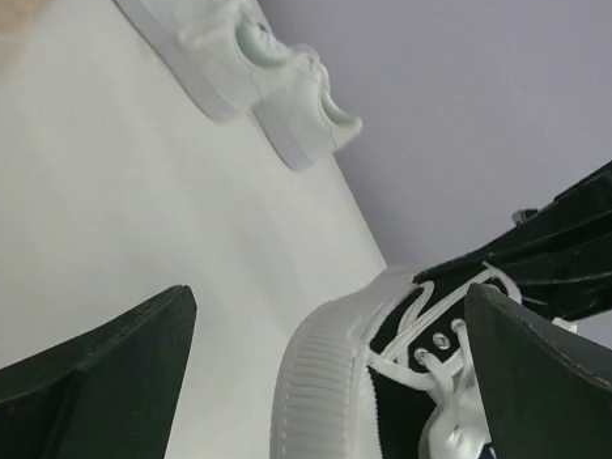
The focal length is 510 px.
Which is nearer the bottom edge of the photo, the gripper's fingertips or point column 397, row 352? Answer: Point column 397, row 352.
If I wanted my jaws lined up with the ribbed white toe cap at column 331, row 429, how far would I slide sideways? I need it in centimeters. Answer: 0.2 cm right.
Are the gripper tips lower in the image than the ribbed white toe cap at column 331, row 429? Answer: No.
